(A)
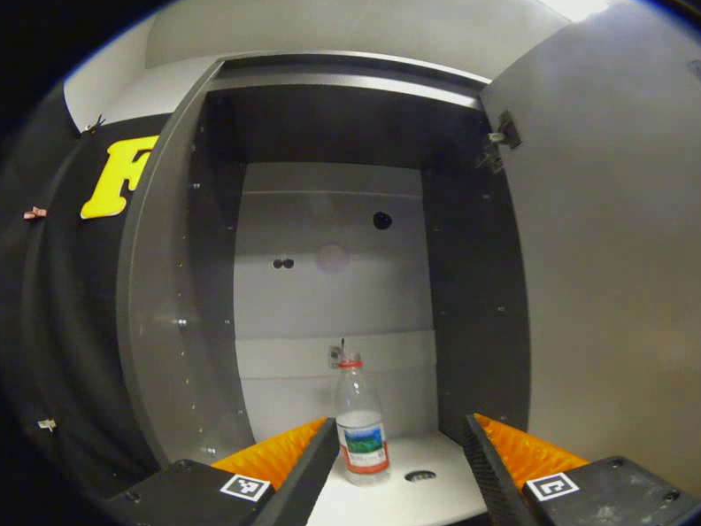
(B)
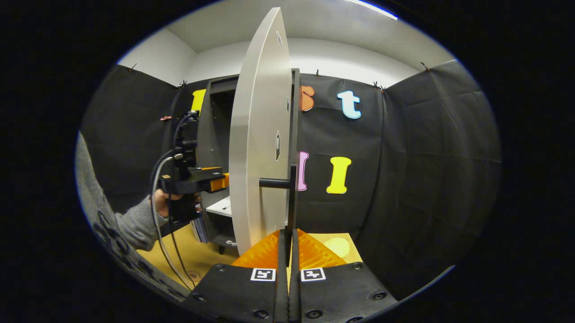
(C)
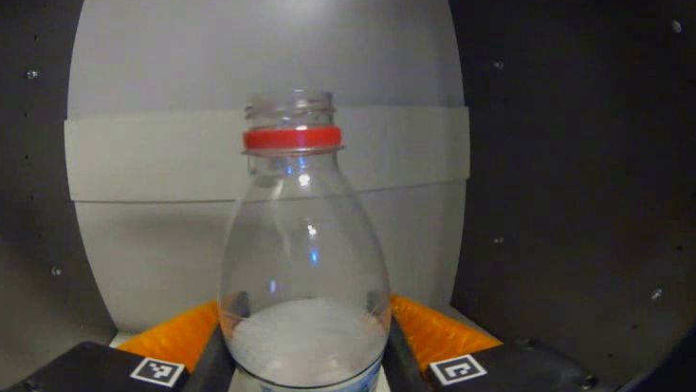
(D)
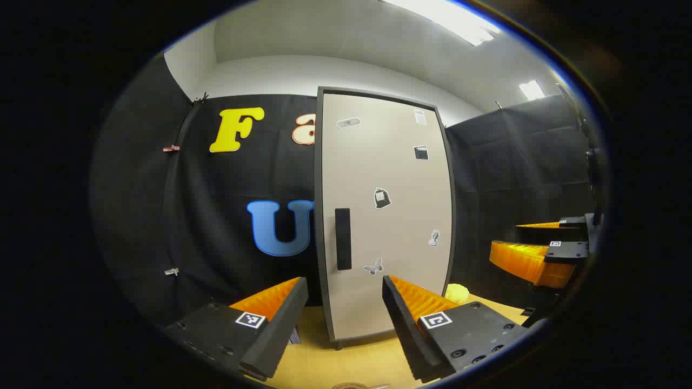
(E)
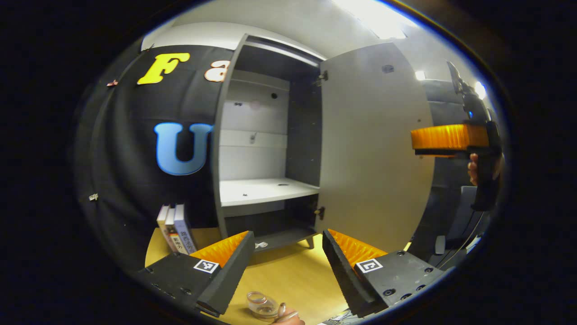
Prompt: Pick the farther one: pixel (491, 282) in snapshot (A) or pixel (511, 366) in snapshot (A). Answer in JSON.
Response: {"result": "pixel (491, 282) in snapshot (A)"}

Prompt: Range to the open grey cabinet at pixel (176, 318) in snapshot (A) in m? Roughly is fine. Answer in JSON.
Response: {"result_m": 0.24}

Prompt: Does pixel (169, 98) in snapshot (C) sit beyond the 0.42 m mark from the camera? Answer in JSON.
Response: {"result": false}

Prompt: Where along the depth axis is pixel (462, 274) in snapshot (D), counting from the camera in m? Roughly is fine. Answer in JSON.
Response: {"result_m": 1.10}

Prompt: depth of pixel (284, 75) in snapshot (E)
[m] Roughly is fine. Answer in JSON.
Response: {"result_m": 0.60}

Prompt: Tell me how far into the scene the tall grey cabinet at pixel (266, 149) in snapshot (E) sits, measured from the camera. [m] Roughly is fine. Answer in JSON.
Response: {"result_m": 0.65}

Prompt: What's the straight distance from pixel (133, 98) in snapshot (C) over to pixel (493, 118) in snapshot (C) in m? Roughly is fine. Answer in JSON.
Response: {"result_m": 0.27}

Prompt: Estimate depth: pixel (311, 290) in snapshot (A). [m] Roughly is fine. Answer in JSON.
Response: {"result_m": 0.46}

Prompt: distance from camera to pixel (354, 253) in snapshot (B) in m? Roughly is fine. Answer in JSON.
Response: {"result_m": 0.51}

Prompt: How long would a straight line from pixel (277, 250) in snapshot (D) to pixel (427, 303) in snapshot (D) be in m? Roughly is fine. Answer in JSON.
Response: {"result_m": 0.76}

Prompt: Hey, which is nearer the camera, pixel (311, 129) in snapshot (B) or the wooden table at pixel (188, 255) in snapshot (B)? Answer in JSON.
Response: {"result": "wooden table at pixel (188, 255) in snapshot (B)"}

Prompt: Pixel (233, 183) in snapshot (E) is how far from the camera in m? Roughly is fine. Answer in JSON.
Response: {"result_m": 0.52}

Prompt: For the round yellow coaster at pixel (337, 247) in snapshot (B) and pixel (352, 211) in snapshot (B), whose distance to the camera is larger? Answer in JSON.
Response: {"result": "pixel (352, 211) in snapshot (B)"}

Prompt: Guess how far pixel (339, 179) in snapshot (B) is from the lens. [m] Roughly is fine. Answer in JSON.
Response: {"result_m": 0.87}

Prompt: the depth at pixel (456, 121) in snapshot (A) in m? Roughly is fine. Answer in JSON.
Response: {"result_m": 0.34}

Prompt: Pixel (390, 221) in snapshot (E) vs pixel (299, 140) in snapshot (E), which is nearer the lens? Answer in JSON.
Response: {"result": "pixel (390, 221) in snapshot (E)"}

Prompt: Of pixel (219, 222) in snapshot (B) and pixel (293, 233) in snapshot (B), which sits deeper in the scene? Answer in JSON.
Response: {"result": "pixel (219, 222) in snapshot (B)"}

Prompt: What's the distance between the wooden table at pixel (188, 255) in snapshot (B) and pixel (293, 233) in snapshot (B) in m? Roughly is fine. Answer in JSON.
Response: {"result_m": 0.78}

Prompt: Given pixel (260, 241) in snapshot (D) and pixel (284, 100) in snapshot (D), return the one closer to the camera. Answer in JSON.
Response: {"result": "pixel (260, 241) in snapshot (D)"}

